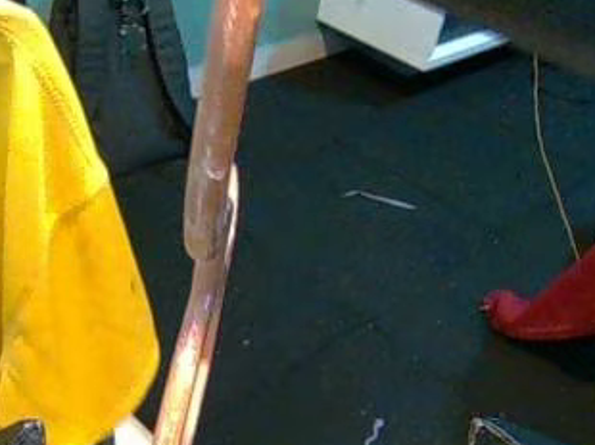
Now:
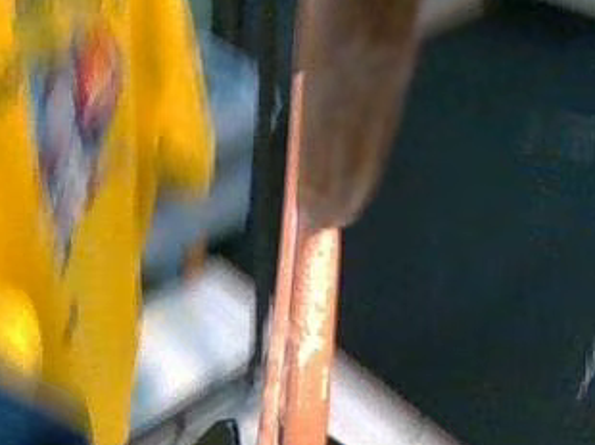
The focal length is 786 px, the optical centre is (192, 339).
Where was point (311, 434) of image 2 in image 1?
moved
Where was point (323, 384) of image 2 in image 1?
moved
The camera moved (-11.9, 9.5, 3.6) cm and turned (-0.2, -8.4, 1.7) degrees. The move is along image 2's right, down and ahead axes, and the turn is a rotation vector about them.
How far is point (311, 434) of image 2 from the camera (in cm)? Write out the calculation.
Match in image 1: it moved, so can't triangulate
Depth ≈ 7.3 cm
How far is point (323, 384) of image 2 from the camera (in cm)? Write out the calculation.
Match in image 1: it moved, so can't triangulate
Depth ≈ 7.2 cm
